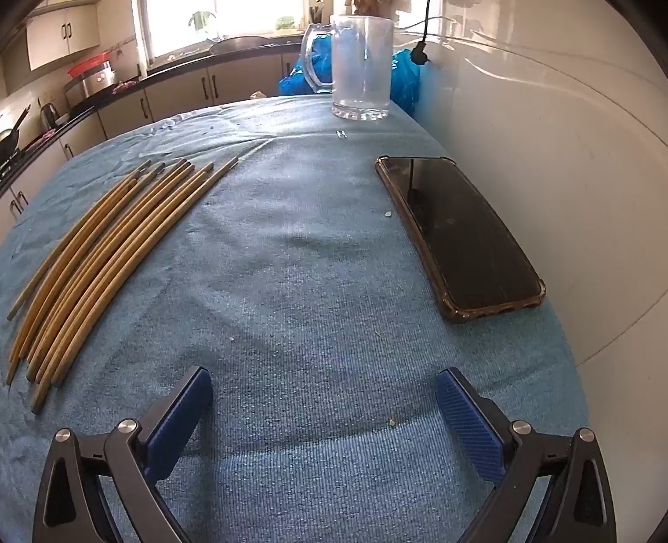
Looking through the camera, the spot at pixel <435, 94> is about forty-three centimetres away.
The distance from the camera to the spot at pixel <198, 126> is thirty-one centimetres.
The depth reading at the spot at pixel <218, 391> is ten centimetres.
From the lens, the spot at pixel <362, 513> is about seven centimetres away.
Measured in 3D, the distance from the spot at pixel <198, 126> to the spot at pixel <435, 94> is forty-four centimetres.
